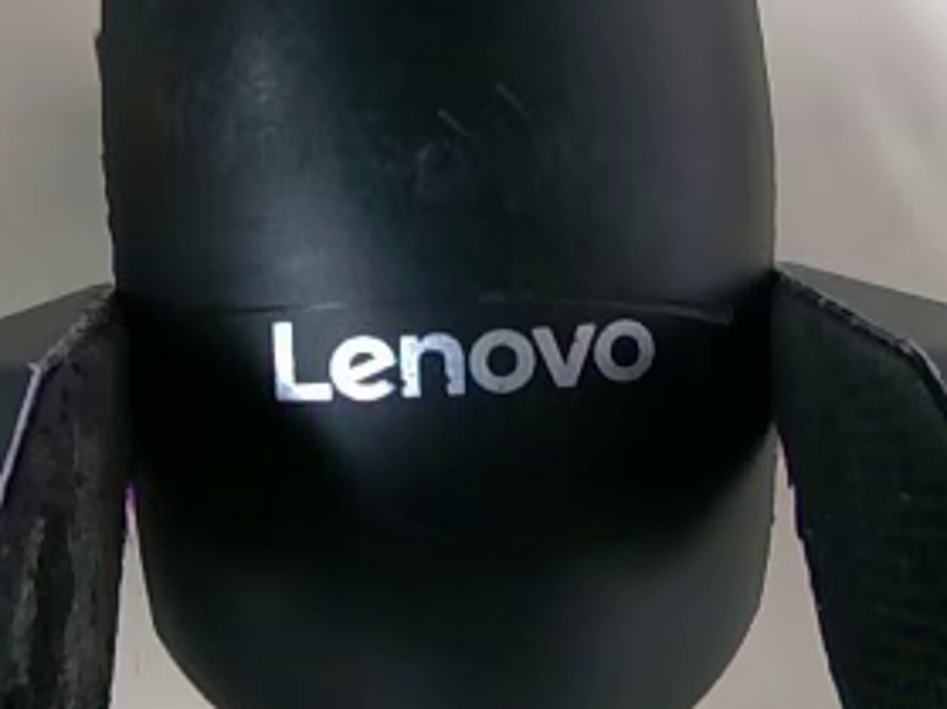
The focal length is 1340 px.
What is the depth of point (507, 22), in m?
0.095
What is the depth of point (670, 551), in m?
0.093
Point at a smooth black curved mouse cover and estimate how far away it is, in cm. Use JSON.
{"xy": [439, 178], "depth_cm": 9.2}
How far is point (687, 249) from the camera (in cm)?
9.5
